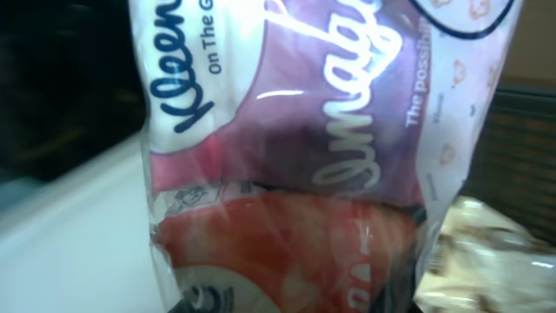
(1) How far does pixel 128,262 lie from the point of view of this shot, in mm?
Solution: 375 mm
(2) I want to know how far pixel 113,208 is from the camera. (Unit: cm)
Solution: 35.8 cm
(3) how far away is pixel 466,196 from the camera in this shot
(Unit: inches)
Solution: 18.8 in
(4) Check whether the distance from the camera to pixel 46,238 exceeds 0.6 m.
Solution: No
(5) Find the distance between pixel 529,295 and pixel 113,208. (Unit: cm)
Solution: 52.9 cm
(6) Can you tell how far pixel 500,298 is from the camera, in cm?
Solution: 35.0 cm
